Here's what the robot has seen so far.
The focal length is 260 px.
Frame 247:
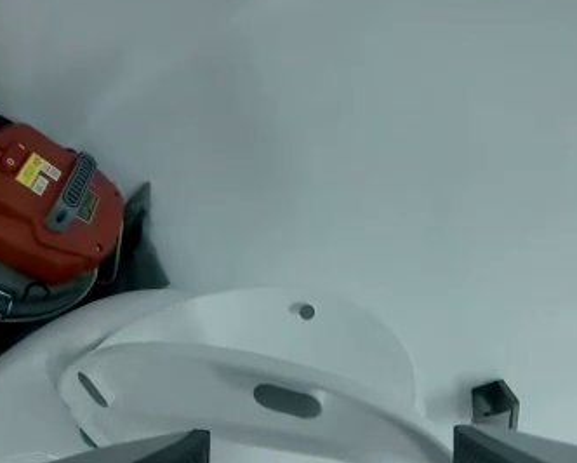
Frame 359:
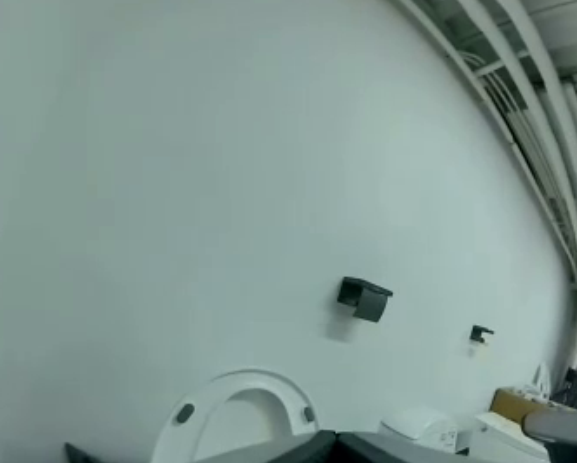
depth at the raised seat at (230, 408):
0.432 m
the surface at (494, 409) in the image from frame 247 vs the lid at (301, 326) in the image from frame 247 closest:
the lid at (301, 326) in the image from frame 247
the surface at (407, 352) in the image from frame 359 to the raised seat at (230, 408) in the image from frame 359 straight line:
0.982 m
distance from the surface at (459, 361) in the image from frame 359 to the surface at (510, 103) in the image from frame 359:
1.800 m
